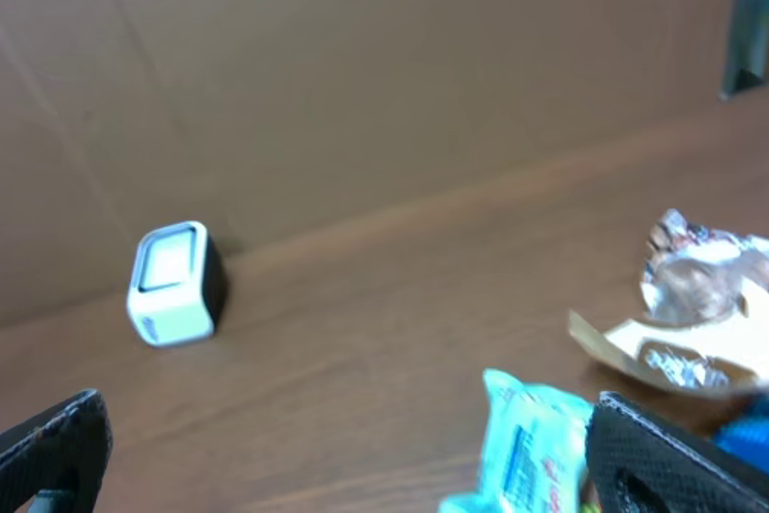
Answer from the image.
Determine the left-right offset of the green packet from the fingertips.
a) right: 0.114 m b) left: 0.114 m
a)
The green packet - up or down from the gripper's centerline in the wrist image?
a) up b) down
b)
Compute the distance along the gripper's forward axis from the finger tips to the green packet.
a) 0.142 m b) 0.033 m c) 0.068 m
a)
